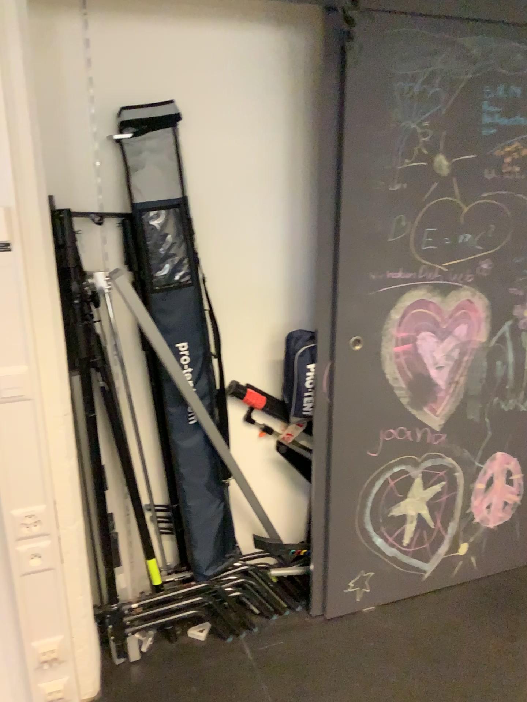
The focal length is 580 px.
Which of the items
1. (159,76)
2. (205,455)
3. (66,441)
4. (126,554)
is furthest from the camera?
(126,554)

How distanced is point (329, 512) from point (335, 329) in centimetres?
67

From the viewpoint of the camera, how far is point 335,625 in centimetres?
212

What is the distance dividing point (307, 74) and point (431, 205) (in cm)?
59

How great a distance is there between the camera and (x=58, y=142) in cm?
171

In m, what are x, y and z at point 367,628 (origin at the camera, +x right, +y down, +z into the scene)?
(0.38, 1.03, 2.10)

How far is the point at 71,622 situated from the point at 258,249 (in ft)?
4.25

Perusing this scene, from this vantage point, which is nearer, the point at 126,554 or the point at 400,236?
the point at 400,236

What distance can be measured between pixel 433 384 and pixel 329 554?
2.35ft

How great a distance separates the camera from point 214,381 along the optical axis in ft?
6.58

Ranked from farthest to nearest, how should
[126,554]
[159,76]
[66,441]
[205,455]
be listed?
[126,554] > [205,455] > [159,76] > [66,441]

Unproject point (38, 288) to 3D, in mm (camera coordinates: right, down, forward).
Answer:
(-557, -138, 1448)

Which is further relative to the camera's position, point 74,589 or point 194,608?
point 194,608

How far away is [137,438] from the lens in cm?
201

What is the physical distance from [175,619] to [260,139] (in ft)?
5.51

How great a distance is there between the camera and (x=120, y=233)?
72.3 inches

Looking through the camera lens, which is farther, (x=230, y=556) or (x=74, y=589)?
(x=230, y=556)

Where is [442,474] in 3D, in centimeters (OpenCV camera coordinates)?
(66, 49, 216)

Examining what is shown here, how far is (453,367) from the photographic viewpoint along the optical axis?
6.69 ft

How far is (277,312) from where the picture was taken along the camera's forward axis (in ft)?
6.86

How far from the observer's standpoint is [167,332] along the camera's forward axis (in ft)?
5.75

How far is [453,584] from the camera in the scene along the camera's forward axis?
2.31m

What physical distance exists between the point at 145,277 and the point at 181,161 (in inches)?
15.1
